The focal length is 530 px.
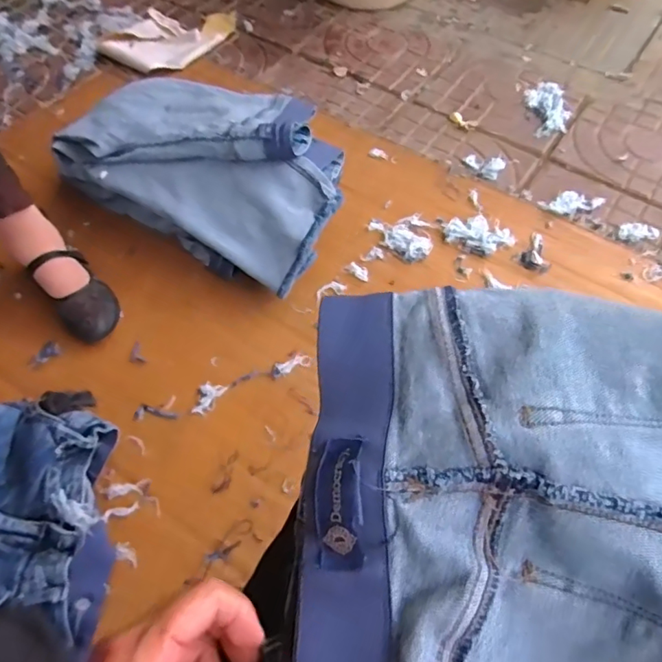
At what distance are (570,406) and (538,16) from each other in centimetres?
151.9

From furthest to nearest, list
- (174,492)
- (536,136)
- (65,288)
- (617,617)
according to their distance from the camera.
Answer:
1. (536,136)
2. (65,288)
3. (174,492)
4. (617,617)

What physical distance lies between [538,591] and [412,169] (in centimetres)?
90.9

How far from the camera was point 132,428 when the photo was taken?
74.7 centimetres

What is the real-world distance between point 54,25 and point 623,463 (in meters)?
1.705

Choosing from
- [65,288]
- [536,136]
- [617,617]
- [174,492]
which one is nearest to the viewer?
[617,617]

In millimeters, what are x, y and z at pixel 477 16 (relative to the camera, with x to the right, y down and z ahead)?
(390, -836, 1405)

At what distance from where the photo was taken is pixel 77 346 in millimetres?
819

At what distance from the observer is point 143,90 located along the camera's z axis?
102.8 centimetres

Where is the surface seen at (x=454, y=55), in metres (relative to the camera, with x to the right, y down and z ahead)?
(0.299, -0.668, 1.282)

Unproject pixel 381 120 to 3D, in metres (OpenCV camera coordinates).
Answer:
(0.108, -0.452, 1.133)

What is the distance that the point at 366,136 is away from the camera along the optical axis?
43.14 inches

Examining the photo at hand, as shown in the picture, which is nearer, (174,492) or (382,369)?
(382,369)

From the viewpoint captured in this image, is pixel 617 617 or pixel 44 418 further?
pixel 44 418

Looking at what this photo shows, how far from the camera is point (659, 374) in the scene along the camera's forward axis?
0.267 m

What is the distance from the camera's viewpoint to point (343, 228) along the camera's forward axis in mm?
944

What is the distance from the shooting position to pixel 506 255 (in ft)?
2.959

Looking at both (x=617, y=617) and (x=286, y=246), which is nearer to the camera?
(x=617, y=617)

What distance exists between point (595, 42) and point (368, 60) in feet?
1.907

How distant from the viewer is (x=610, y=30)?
4.500 feet

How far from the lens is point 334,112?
113.3cm

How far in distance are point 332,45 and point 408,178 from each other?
526 mm

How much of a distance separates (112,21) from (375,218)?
0.993 metres
